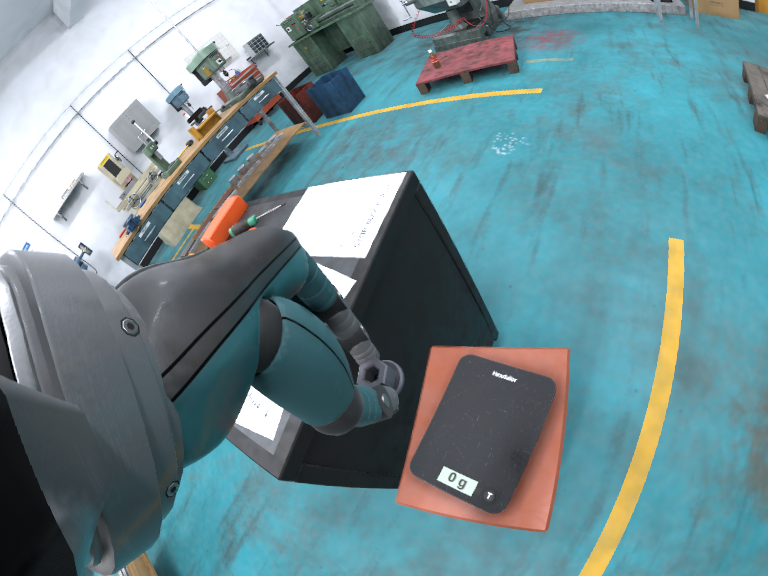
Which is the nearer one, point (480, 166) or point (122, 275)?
point (480, 166)

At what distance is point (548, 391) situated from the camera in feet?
1.419

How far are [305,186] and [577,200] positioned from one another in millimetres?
2103

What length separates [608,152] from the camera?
134.7 centimetres

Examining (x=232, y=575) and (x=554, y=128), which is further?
(x=554, y=128)

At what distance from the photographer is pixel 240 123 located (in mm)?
2489

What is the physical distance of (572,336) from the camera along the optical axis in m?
1.049

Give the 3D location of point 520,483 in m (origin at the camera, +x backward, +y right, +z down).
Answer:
(-0.395, 0.197, 0.283)

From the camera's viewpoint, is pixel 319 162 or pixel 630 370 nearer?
pixel 630 370

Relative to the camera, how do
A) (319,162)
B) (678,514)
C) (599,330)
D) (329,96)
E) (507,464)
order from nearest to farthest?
(507,464) < (678,514) < (599,330) < (319,162) < (329,96)

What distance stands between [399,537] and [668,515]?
914mm

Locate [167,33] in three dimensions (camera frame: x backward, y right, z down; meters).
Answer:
(-3.473, -3.549, -4.172)

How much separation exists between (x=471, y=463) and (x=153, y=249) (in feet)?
18.082

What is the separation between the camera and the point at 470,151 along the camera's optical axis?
1.858 metres

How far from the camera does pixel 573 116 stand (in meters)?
1.595

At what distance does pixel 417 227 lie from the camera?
0.665 metres

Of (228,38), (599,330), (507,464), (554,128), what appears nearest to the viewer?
(507,464)

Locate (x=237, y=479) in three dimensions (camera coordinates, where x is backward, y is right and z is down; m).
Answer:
(-1.414, -0.762, 0.996)

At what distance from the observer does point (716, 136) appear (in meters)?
1.009

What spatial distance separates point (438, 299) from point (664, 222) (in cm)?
113.1

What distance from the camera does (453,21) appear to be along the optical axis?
108.12 inches

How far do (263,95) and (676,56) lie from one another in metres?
3.584

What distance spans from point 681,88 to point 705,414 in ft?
6.666
